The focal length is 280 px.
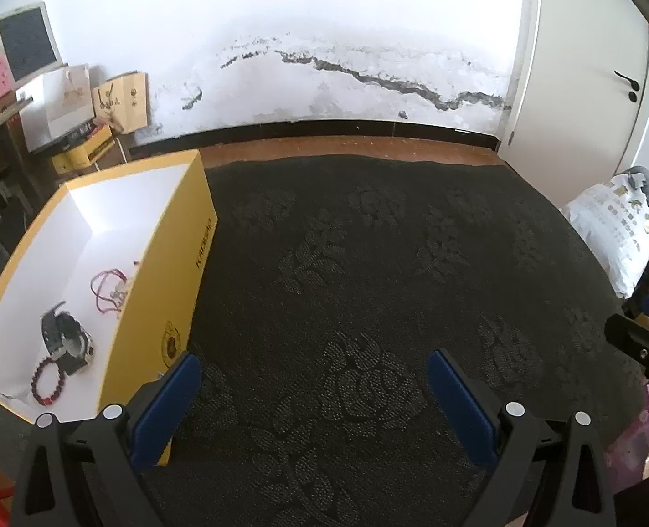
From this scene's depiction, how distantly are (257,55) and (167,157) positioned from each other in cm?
130.3

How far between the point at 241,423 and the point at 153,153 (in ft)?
5.856

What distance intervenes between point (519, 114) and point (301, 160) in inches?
67.61

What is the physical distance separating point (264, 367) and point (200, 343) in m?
0.070

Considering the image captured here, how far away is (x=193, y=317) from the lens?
0.263 meters

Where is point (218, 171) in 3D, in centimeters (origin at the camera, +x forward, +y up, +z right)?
(44.9, 16.3, -18.4)

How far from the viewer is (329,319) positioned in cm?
27.0

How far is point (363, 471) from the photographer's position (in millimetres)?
176

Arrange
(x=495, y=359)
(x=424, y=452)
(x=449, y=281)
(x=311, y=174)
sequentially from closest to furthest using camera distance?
(x=424, y=452)
(x=495, y=359)
(x=449, y=281)
(x=311, y=174)

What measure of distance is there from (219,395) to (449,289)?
26.4 cm

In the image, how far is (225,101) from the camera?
1.300 m

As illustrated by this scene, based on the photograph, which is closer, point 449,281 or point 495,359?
point 495,359

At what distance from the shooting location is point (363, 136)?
1558 mm

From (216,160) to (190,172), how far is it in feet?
4.225

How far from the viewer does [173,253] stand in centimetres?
22.2

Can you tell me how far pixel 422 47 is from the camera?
115.0 cm

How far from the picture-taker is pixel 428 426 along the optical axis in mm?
200

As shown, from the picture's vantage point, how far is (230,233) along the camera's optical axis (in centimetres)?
34.5

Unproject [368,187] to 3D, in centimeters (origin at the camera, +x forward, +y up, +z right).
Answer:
(41.8, 11.8, 6.9)

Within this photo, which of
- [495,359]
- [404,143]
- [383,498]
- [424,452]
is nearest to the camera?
[383,498]

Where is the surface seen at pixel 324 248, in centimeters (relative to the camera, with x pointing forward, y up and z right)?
(33.1, 1.8, 0.0)

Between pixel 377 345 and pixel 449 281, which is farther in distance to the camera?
pixel 449 281

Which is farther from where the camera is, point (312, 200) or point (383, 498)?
point (312, 200)
